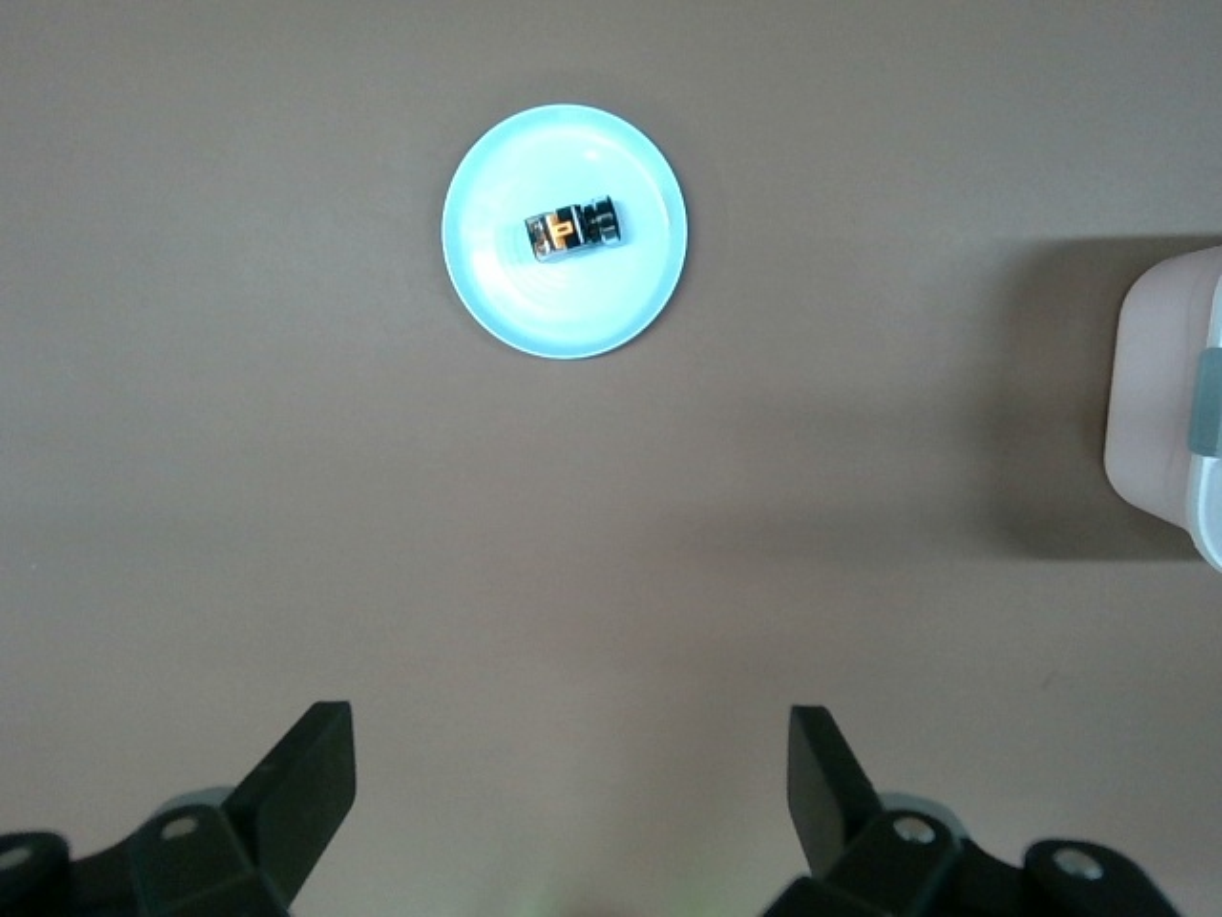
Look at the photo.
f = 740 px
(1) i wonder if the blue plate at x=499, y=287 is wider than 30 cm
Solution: no
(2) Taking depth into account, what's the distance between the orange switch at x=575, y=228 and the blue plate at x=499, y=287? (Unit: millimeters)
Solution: roughly 80 mm
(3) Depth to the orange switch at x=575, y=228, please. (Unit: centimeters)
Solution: roughly 53.8 cm
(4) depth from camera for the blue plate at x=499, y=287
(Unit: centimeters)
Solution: roughly 57.6 cm
